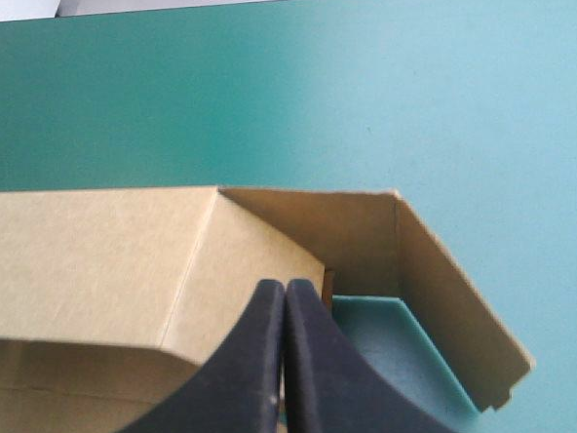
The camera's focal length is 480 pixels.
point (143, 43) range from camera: 641 millimetres
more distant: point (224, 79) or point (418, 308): point (224, 79)
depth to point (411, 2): 587 millimetres
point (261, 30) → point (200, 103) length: 134 millimetres
